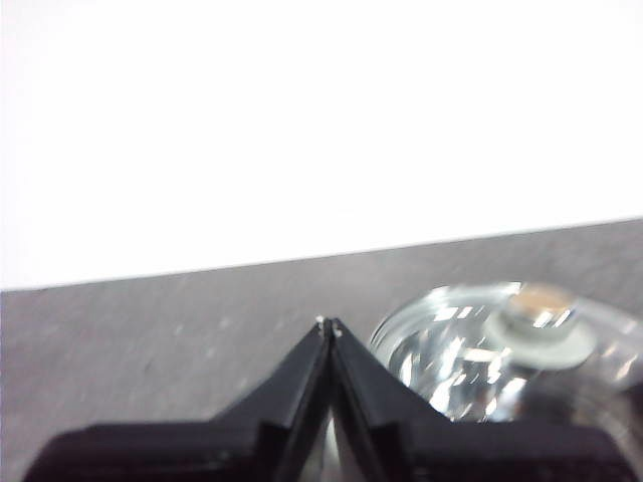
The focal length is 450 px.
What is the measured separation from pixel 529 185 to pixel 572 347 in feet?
2.274

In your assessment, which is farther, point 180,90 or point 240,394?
point 180,90

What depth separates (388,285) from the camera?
0.739 metres

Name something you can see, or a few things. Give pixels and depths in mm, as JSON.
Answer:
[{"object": "lid", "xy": [503, 340], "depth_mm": 315}]

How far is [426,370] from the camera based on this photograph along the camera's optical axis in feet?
1.332

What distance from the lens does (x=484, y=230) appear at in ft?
3.077

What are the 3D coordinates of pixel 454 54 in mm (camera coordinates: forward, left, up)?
(773, -212, 316)

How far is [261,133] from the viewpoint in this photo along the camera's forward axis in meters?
0.773

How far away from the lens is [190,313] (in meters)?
0.689

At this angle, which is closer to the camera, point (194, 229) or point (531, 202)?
point (194, 229)

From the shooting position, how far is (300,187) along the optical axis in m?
0.826

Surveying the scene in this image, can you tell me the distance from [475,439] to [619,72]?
39.30 inches

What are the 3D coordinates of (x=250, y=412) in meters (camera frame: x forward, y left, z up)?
(0.081, 0.014, -0.030)

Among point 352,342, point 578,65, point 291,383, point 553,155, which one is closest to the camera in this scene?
point 291,383

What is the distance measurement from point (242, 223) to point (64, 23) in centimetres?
39.3

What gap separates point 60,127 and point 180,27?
0.240 meters

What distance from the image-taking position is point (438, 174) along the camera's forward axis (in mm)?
867

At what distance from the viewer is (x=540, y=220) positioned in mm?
953
